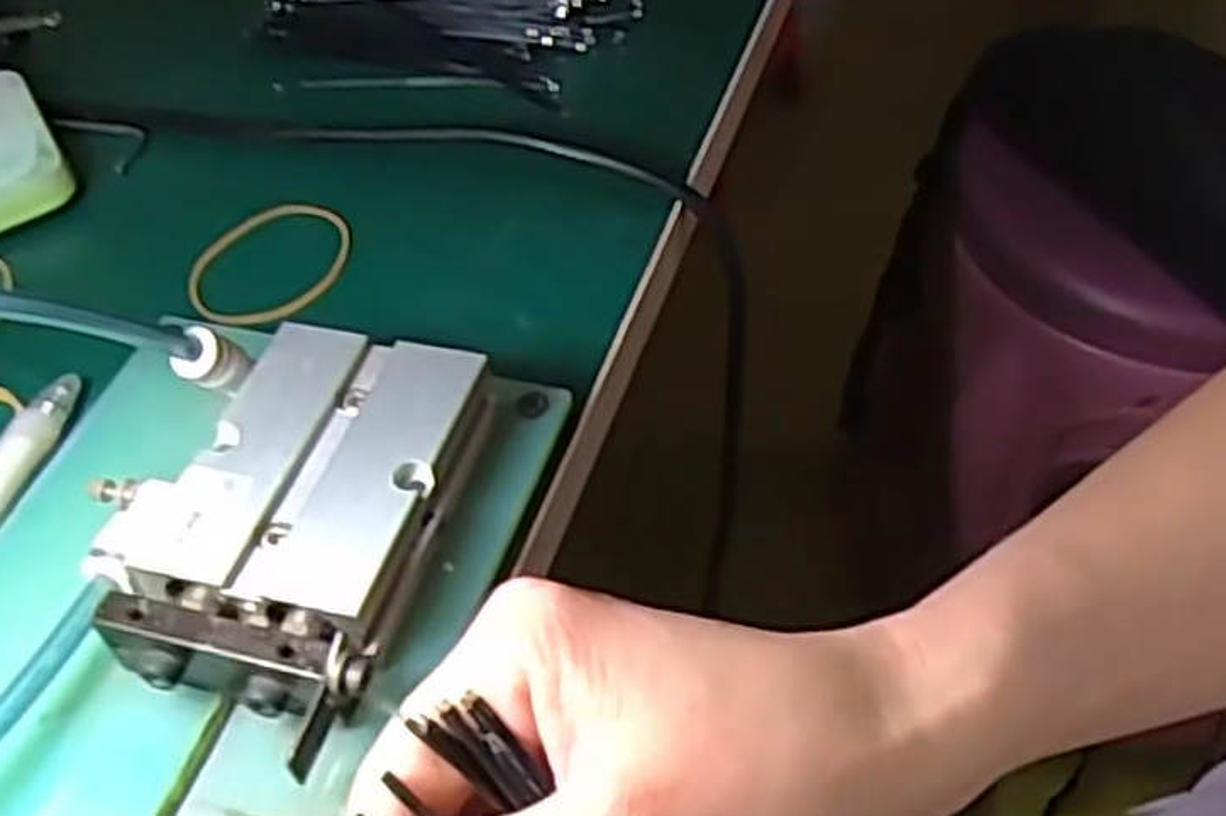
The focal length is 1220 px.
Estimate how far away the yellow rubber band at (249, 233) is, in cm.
35.9
